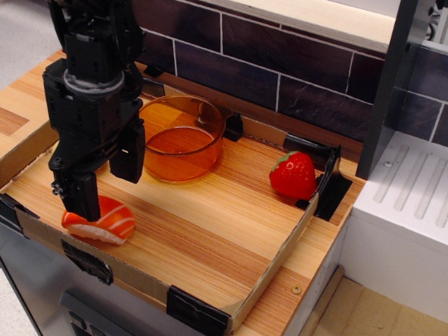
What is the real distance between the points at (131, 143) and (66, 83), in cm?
8.3
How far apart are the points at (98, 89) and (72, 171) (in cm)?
6.2
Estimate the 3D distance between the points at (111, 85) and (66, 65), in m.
0.045
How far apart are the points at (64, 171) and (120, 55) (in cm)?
8.9
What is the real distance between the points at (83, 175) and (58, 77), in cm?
6.9
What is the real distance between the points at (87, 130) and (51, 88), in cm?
3.7
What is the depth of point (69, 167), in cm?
35.6
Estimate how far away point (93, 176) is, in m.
0.363
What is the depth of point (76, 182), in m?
0.355
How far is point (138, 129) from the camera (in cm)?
40.4
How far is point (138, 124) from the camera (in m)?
0.408
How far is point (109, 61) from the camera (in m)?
0.330
